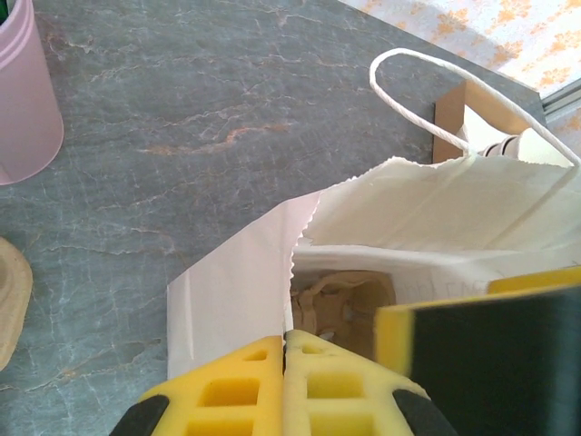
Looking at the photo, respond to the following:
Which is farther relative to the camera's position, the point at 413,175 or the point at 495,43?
the point at 495,43

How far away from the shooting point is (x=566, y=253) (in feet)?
0.670

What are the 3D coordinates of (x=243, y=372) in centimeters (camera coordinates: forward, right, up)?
(7.1, -0.8, -3.1)

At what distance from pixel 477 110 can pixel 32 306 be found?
0.636 m

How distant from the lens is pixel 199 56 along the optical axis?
0.404 metres

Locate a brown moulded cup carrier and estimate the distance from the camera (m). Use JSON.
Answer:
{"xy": [339, 304], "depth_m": 0.378}

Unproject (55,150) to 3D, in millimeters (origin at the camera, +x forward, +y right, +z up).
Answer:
(307, -200, 59)

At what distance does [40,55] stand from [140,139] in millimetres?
127

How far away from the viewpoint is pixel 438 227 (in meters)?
0.176

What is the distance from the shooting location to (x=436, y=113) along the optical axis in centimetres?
56.0

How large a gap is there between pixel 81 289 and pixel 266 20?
389 mm

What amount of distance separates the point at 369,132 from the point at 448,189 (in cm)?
36.8

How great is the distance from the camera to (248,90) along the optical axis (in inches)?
16.57

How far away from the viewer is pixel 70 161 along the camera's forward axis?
0.316 meters

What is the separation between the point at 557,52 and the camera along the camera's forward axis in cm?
65.2

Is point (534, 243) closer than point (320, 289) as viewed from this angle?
Yes

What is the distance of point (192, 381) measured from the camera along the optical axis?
67 mm

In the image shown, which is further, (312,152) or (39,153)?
(312,152)

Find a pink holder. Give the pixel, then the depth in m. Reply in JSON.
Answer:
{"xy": [23, 100], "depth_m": 0.222}
